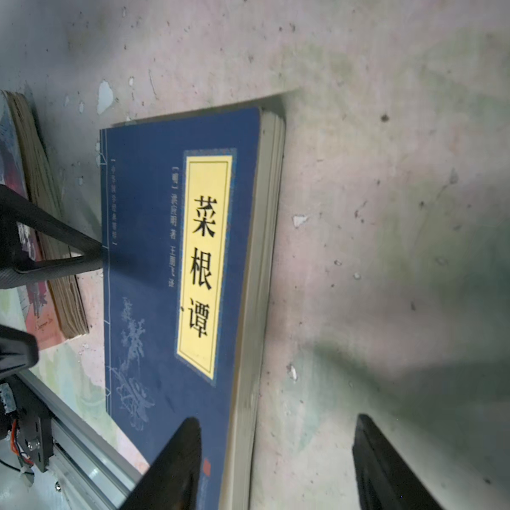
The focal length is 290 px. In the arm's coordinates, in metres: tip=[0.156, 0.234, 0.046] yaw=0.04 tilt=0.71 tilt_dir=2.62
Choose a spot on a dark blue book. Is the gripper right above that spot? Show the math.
Dark blue book: at (190, 172)
Spot straight below the gripper: (317, 386)
Offset right in the picture ≈ -0.058 m
Offset up in the picture ≈ 0.086 m
Picture right, in the arm's axes = (cos(yaw), sin(yaw)) = (cos(0.04), sin(0.04)) = (0.999, 0.040)
Picture up, in the arm's axes = (-sin(yaw), cos(yaw)) = (-0.040, 0.999)
Move = offset right × picture right + offset up × picture up = -0.058 × (0.999, 0.040) + 0.086 × (-0.040, 0.999) = (-0.061, 0.084) m
New position = tip + move = (0.156, 0.234) + (-0.061, 0.084) = (0.095, 0.318) m
Distance to move = √((-0.061)² + 0.084²) = 0.104 m
Lined up (within 0.02 m)? 0.104 ≥ 0.02, so no
